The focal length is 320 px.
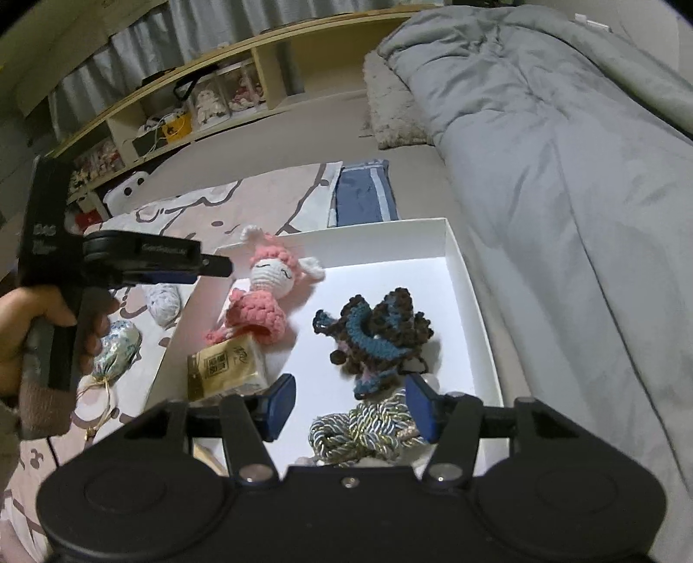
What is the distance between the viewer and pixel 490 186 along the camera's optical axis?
33.4cm

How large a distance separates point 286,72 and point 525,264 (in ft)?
4.105

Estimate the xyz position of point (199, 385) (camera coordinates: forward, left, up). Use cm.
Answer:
(25.2, 13.4, -7.4)

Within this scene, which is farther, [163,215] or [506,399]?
[163,215]

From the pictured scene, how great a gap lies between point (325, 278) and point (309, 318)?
5.8 centimetres

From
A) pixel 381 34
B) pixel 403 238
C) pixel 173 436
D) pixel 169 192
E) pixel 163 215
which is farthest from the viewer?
pixel 381 34

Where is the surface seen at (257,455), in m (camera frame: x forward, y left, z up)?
(0.060, 0.020, -0.033)

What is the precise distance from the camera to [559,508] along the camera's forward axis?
0.039 m

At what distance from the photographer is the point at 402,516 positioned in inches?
1.76

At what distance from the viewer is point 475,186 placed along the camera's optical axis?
36.1 cm

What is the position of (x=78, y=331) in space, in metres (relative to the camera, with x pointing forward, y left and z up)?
(0.150, 0.178, -0.020)

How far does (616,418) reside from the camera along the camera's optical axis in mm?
151

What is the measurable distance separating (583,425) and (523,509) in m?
0.205

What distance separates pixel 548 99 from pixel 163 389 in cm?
60.7

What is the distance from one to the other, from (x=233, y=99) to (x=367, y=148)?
2.362 feet

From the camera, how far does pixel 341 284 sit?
345mm

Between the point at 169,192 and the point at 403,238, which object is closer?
the point at 403,238

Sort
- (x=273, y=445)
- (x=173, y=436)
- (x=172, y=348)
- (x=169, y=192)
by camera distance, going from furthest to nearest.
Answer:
(x=169, y=192) > (x=172, y=348) > (x=273, y=445) > (x=173, y=436)

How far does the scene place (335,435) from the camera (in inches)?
7.74

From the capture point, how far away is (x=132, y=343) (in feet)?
1.099

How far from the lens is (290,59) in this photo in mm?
1002

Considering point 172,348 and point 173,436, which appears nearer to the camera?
point 173,436

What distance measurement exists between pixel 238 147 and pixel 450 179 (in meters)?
0.635
